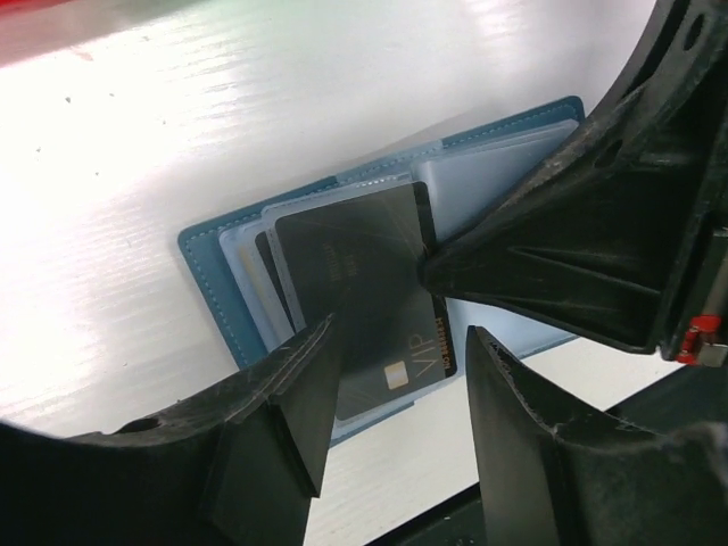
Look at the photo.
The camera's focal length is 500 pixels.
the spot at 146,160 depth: 0.167 m
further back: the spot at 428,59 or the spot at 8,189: the spot at 428,59
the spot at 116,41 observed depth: 0.158 m
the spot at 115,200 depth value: 0.167 m
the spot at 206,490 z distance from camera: 0.062 m
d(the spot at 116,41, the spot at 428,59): 0.104 m
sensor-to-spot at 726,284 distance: 0.122 m
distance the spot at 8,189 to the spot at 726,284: 0.208 m
